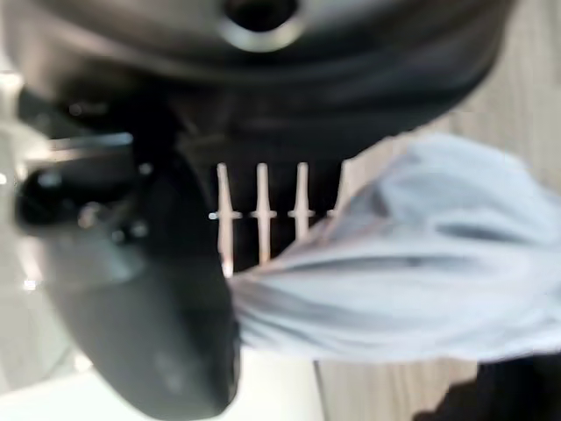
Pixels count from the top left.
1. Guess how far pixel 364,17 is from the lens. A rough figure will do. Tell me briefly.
Roughly 2 in.
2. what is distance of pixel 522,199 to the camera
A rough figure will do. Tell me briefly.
It's roughly 3 in from the lens.
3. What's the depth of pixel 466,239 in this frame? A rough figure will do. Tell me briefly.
It's 3 in away.
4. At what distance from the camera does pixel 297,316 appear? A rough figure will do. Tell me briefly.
Looks like 3 in.
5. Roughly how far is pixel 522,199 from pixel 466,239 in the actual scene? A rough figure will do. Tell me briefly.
roughly 1 in
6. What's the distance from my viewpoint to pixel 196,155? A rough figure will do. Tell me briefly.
The camera is 3 in from pixel 196,155.
